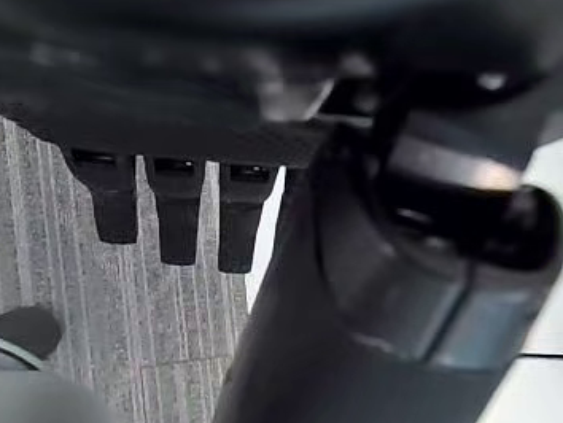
[INFO] pixel <142, 419> distance from viewpoint: 562 mm
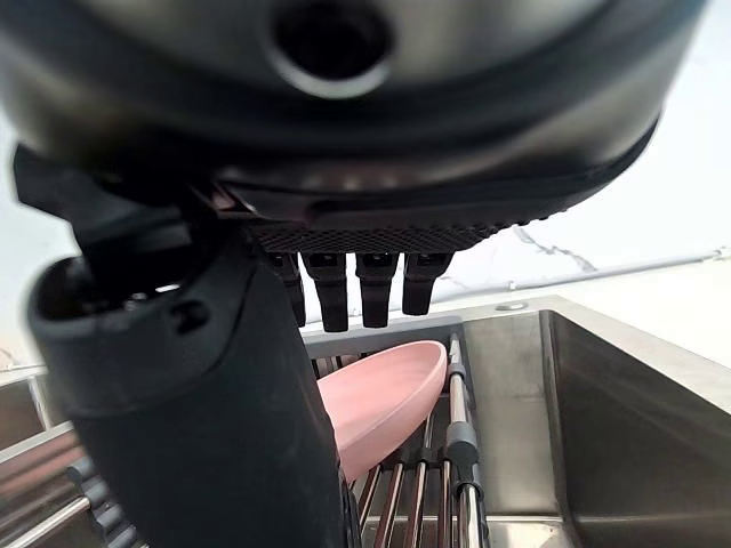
[INFO] pixel <224, 210> distance from viewpoint: 62 mm
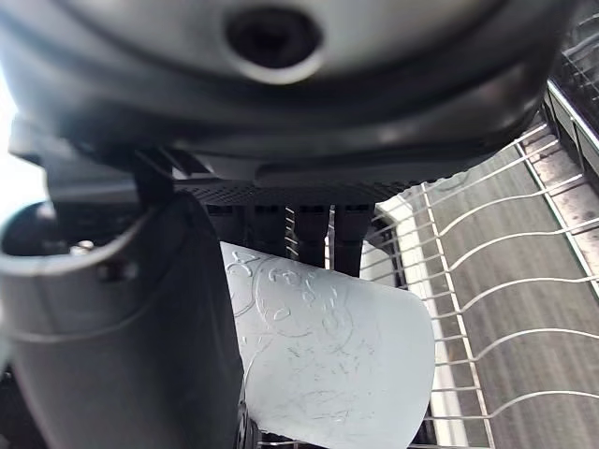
[INFO] pixel <207, 279> distance from viewpoint: 63 mm
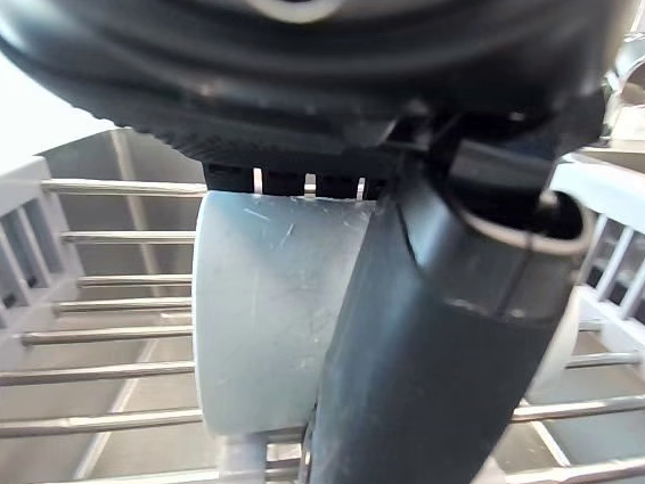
[INFO] pixel <329, 358> distance from viewpoint: 73 mm
